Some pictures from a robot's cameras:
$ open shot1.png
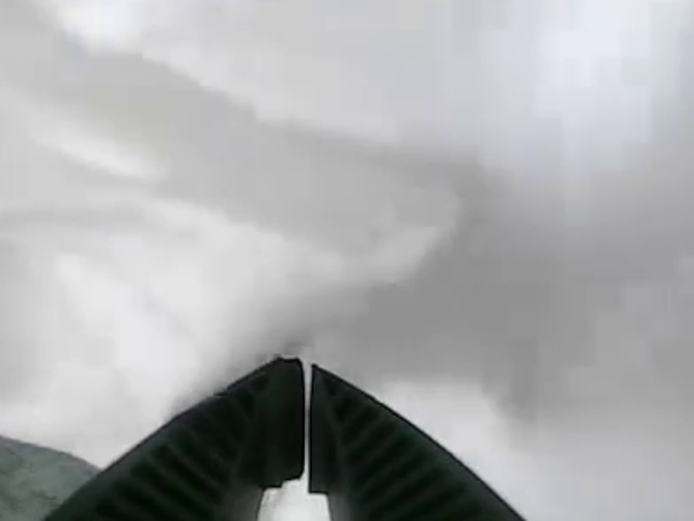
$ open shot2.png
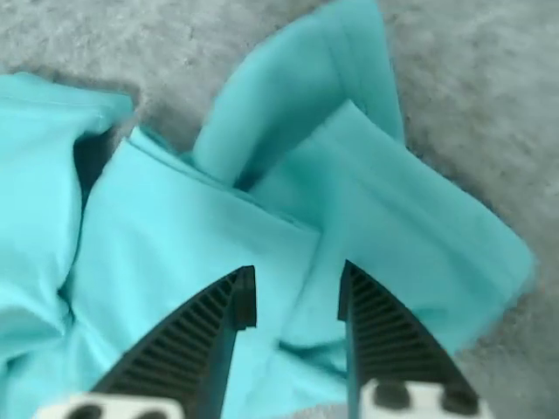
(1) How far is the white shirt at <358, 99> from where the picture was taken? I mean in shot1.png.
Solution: 120mm or so.
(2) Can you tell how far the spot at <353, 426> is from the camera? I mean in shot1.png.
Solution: 115mm or so.
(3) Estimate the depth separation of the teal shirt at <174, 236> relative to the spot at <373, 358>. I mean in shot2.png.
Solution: The gap is 57mm.
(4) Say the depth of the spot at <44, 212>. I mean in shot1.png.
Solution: It's about 141mm away.
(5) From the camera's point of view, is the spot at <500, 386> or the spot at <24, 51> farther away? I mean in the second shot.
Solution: The spot at <24, 51> lies farther out.
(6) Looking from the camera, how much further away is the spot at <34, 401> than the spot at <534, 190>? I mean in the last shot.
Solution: Approximately 26mm.
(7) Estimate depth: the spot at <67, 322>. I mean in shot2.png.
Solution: It's 152mm away.
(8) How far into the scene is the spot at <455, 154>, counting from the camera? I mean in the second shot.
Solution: Roughly 144mm from the viewpoint.
